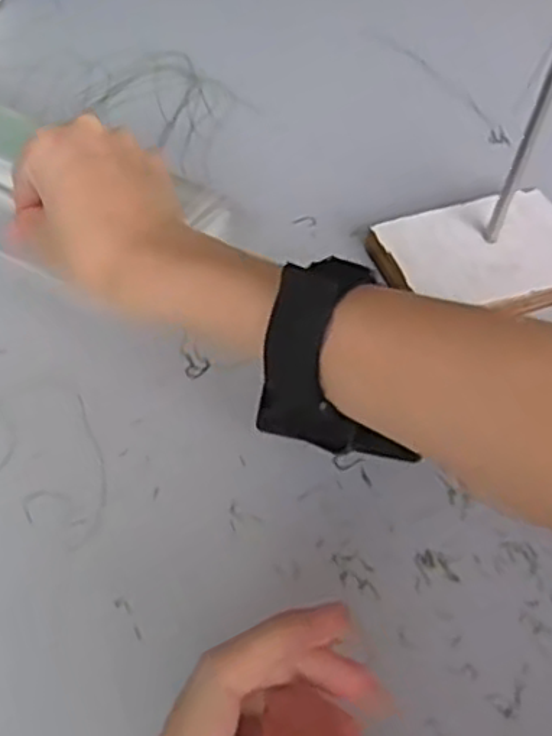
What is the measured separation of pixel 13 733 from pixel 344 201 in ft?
1.042

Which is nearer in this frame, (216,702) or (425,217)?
(216,702)

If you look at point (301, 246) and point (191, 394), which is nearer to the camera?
point (191, 394)

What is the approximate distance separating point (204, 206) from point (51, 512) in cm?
18.3

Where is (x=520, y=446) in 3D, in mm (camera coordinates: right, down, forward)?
(75, 22, 273)

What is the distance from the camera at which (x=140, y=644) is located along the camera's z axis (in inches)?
13.47

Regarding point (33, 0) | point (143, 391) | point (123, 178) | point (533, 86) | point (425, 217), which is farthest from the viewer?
point (533, 86)

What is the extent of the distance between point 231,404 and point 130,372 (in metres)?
0.053

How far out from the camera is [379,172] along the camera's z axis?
19.49 inches

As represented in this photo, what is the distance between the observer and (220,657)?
250 millimetres

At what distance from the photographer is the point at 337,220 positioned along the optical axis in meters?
0.481

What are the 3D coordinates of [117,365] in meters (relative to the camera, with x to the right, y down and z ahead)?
(-0.080, -0.002, 0.412)

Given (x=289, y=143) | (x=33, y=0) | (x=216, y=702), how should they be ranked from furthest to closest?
(x=33, y=0), (x=289, y=143), (x=216, y=702)

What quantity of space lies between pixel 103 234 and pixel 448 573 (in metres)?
0.199

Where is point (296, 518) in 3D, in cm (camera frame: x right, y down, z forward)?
(0.8, 6.3, 37.4)

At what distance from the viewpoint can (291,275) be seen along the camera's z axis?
29.2 cm

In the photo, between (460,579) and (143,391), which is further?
(143,391)

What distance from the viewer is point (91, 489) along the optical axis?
0.374m

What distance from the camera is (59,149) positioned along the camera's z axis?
342mm

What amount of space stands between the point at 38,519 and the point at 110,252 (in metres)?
0.123

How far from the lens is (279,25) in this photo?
0.579 meters

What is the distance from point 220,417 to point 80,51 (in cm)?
32.2

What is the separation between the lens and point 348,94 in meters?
0.531
